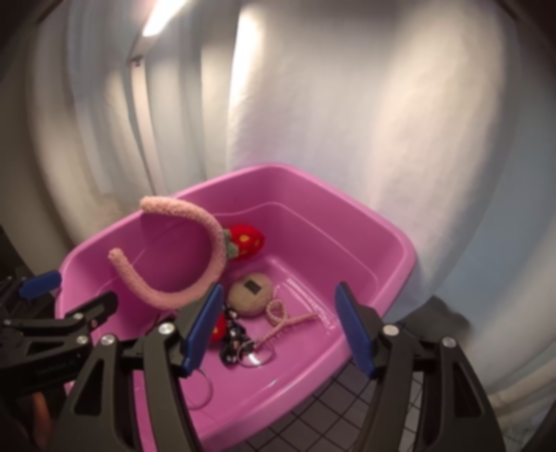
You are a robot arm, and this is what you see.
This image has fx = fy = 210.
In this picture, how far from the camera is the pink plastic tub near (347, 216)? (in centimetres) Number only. 24.0
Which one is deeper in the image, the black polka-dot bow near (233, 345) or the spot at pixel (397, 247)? black polka-dot bow near (233, 345)
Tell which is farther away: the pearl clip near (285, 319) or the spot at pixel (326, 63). pearl clip near (285, 319)
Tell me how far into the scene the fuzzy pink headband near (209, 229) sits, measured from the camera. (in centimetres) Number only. 25.2
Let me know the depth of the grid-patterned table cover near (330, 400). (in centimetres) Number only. 23.2
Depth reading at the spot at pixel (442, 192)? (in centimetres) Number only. 13.7
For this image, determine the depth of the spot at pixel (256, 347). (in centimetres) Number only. 26.3
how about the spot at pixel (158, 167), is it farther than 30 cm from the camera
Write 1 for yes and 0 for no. 1
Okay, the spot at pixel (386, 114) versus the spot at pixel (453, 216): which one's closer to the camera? spot at pixel (453, 216)
